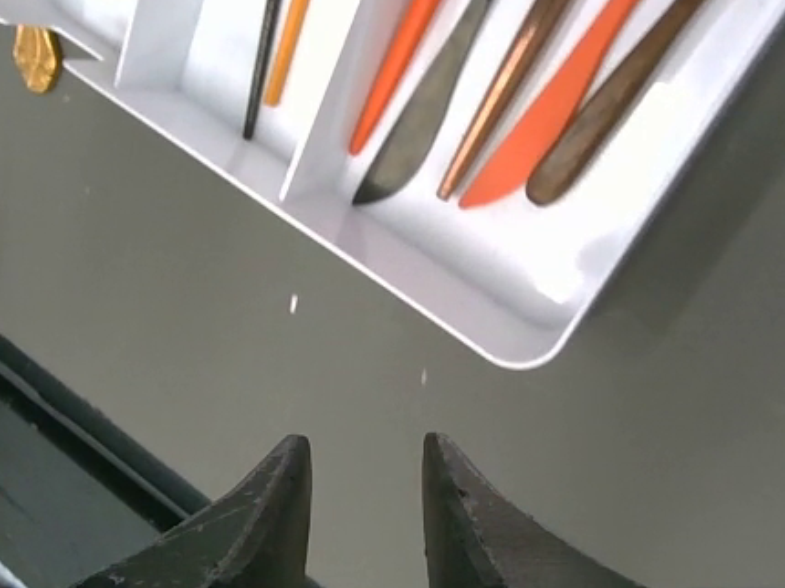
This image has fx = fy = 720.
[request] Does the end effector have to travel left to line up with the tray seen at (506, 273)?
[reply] No.
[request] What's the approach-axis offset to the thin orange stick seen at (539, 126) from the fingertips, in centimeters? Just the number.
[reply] 11.3
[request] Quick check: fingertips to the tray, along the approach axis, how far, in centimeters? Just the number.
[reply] 9.3
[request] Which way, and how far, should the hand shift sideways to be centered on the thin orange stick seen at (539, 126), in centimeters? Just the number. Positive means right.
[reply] 5.2
